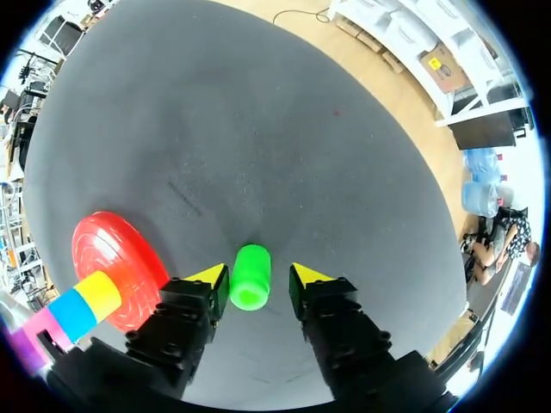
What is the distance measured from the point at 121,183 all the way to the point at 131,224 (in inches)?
1.64

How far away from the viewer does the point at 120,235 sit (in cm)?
12.9

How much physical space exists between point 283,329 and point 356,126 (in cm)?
20.2

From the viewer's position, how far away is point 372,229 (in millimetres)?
138

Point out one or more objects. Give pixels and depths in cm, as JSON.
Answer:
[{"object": "green cylinder", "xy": [250, 277], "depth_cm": 9.8}]

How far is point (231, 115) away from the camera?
0.430ft

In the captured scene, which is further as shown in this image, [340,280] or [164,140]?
[164,140]

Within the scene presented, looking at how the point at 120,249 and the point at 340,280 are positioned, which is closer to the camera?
the point at 340,280

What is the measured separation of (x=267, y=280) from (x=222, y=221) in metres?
0.061

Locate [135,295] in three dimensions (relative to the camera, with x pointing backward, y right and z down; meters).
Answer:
(-0.127, -0.127, 0.093)

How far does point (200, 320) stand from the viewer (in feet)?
0.219

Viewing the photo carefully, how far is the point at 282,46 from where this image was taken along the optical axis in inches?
4.79

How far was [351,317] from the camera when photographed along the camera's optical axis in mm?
63

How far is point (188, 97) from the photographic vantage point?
0.130 metres

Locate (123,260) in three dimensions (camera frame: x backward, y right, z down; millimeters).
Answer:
(-126, -132, 55)

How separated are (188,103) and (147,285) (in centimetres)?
16.6

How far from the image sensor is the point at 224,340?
0.156 meters
